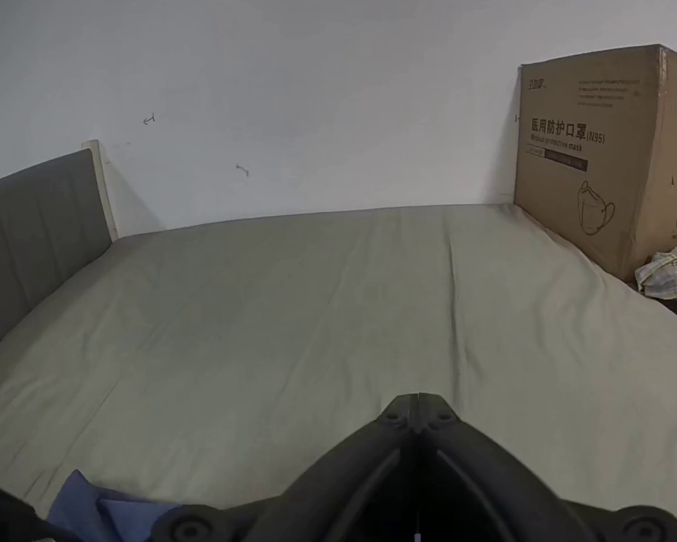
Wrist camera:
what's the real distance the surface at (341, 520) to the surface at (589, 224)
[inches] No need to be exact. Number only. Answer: 32
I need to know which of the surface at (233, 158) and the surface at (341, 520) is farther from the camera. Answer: surface at (233, 158)
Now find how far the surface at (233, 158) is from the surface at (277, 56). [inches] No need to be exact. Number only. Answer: 14
